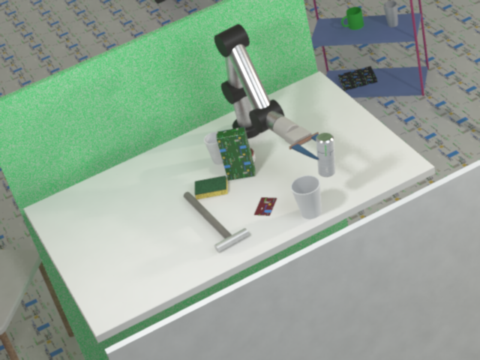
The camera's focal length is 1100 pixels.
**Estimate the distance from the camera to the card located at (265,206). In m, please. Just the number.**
3.47

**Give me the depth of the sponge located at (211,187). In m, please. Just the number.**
3.56

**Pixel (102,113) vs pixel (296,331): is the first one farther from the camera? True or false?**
True.

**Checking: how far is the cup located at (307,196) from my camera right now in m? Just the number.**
3.30

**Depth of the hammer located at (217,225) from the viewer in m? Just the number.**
3.41

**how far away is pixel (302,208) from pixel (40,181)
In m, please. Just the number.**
0.97

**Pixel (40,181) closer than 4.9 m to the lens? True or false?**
True.

